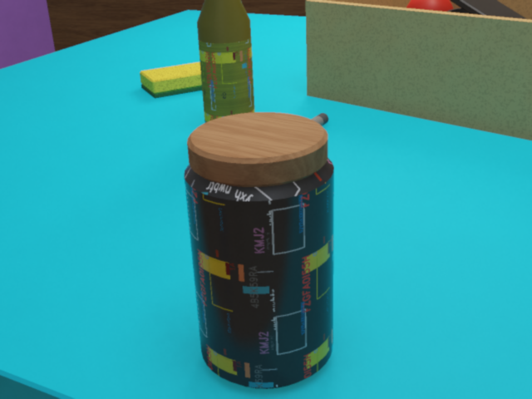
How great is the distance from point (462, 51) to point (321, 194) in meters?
0.450

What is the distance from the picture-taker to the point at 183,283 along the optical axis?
48.1 centimetres

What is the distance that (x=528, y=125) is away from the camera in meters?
0.702

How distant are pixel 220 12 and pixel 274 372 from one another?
43.8 centimetres

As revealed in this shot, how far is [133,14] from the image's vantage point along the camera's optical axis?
449.5 cm

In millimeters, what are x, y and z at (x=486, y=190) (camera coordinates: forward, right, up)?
(600, 195, 8)

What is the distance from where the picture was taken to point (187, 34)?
1258mm

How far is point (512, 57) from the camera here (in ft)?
2.256

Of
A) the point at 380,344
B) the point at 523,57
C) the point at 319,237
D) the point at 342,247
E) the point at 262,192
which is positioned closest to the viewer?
the point at 262,192

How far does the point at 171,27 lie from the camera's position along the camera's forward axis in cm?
132.1

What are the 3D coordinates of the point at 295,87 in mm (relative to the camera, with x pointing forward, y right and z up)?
(915, 40, 151)

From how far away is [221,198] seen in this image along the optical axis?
0.326 meters

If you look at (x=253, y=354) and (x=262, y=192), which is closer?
(x=262, y=192)

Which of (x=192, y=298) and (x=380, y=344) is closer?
(x=380, y=344)

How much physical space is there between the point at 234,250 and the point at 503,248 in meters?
0.258

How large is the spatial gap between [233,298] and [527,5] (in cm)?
66.8

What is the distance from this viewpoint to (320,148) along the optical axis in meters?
0.333
